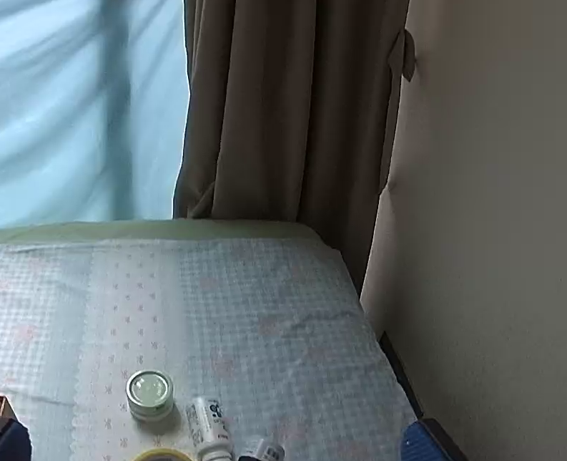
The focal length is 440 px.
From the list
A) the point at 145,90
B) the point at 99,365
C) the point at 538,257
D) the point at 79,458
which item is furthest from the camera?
the point at 145,90

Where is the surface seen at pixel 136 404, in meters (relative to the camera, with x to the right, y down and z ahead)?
(-0.201, 0.239, 0.548)

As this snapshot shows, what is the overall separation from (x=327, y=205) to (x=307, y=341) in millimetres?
457

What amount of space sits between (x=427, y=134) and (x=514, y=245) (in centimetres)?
32.3

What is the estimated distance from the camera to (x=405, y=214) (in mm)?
962

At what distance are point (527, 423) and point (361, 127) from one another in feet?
2.270

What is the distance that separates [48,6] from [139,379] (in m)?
0.900

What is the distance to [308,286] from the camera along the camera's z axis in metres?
0.862

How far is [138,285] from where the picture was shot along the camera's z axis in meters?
0.799

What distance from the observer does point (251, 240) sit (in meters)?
0.953

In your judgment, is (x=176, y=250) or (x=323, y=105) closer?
(x=176, y=250)

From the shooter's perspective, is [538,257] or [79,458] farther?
[538,257]

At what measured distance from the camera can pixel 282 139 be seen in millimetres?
984

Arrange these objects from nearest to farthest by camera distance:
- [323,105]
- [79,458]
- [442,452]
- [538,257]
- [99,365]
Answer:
1. [442,452]
2. [79,458]
3. [538,257]
4. [99,365]
5. [323,105]

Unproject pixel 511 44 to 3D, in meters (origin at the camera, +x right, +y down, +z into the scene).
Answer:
(0.382, -0.315, 0.607)

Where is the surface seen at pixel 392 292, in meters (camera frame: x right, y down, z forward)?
(0.261, 0.139, 1.011)

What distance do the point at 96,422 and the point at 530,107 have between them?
811mm

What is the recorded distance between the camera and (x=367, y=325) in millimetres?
831

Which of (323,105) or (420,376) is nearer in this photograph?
(420,376)

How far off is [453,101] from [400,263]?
389 millimetres

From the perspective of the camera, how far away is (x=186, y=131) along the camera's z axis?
939 millimetres

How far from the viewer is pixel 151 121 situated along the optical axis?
108.9 centimetres

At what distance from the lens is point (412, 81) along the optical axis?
910 millimetres
